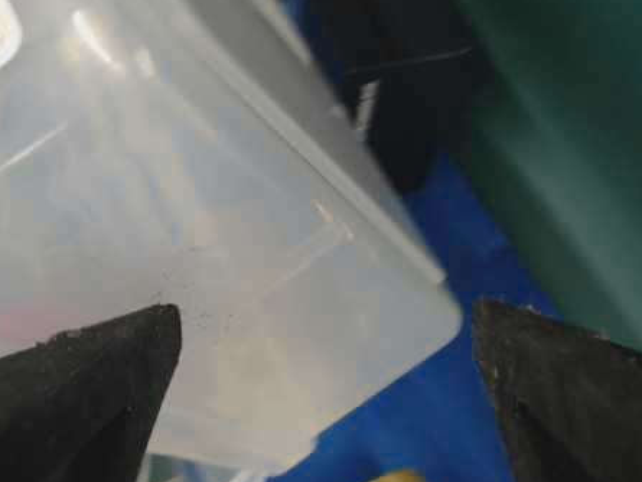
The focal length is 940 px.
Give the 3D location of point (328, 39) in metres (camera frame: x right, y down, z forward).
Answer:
(0.003, -0.078, 0.369)

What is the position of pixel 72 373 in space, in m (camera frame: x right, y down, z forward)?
(-0.030, 0.016, 0.112)

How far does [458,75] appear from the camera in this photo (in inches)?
14.54

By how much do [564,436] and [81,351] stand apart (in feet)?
0.200

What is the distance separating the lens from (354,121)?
36.8 cm

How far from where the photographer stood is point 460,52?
1.179 feet

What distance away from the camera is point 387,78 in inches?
14.04

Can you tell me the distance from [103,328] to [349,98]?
23.9cm

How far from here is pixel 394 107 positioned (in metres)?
0.372

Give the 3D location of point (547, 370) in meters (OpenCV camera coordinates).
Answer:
(0.028, 0.016, 0.116)

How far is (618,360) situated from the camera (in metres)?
0.112

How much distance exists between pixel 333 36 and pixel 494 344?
0.236 m

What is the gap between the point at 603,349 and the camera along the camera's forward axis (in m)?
0.117

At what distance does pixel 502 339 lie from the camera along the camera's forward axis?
135 millimetres

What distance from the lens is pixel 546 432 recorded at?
0.127 metres

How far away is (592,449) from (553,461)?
0.96 inches

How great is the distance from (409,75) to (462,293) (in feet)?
0.306
